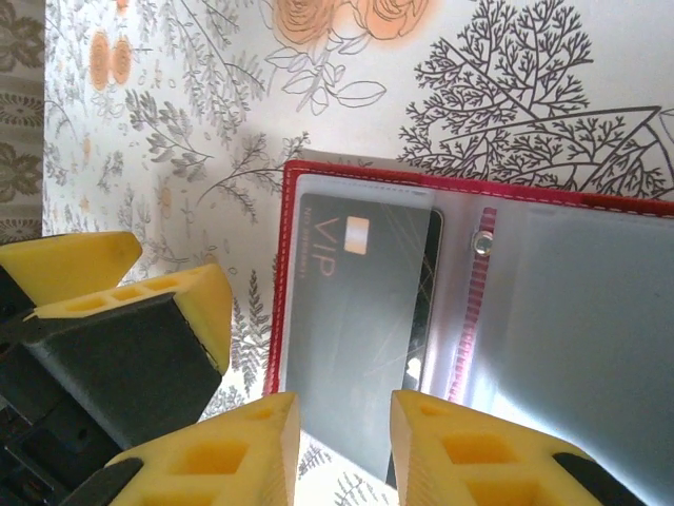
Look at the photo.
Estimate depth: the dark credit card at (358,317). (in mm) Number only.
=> 136
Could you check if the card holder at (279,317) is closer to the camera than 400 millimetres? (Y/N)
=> Y.
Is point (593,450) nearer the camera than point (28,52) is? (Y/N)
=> Y.
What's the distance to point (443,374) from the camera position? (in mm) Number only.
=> 118
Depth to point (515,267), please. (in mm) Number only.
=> 102
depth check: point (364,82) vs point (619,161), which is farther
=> point (364,82)
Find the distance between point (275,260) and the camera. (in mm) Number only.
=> 173
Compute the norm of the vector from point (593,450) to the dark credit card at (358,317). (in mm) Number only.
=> 71
